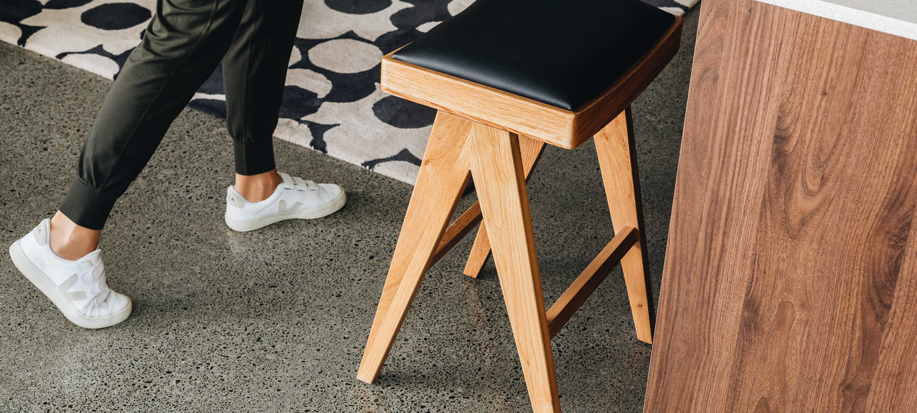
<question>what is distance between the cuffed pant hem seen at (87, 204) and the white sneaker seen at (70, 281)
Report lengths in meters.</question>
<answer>0.169 meters</answer>
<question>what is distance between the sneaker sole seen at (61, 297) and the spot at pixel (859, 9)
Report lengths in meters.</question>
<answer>1.580 meters</answer>
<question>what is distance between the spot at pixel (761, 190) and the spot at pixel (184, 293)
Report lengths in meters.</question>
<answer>1.295 meters</answer>
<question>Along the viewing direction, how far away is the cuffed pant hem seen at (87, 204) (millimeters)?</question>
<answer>2148 millimeters</answer>
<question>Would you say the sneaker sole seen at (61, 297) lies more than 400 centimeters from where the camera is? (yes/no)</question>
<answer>no</answer>
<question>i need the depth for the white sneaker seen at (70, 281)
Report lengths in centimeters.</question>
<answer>220.8 centimeters</answer>
